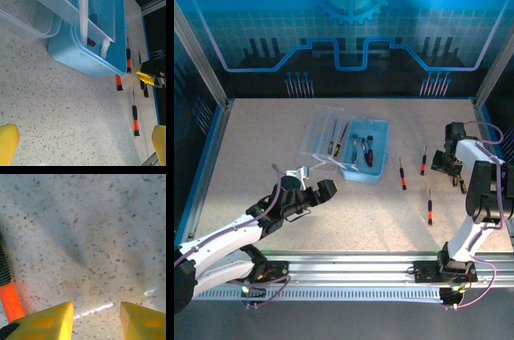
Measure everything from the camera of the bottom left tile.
Estimate the camera's range to pixel 7,189.
1: 3.6 inches
2: 2.1 inches
=> 1
Can you estimate how far pixel 123,246 is from pixel 7,189?
1: 0.9 inches
2: 6.2 inches
3: 1.7 inches
4: 3.3 inches
=> 4
Now find how far pixel 57,232 is from pixel 87,291.
1: 3.0 inches
2: 4.7 inches
3: 1.2 inches
4: 1.9 inches
=> 4
what is distance between pixel 86,238 and pixel 162,281
1: 1.4 inches
2: 2.4 inches
3: 0.8 inches
=> 2
